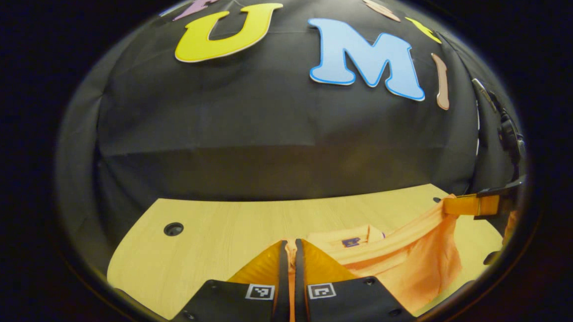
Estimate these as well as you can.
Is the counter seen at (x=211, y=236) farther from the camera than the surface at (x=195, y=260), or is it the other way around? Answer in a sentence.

Between the surface at (x=195, y=260) and the counter seen at (x=211, y=236), the one that lies farther from the camera is the counter seen at (x=211, y=236).

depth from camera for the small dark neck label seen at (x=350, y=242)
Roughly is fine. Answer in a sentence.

The camera is separated from the small dark neck label seen at (x=350, y=242) by 26 centimeters.

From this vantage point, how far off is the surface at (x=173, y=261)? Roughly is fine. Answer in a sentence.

The range from the camera to the surface at (x=173, y=261) is 18 centimeters.

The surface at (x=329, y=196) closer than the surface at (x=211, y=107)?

No.

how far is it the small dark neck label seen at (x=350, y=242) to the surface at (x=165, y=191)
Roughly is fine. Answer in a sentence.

The real-world distance between the small dark neck label seen at (x=350, y=242) and the surface at (x=165, y=191) is approximately 56 centimeters.

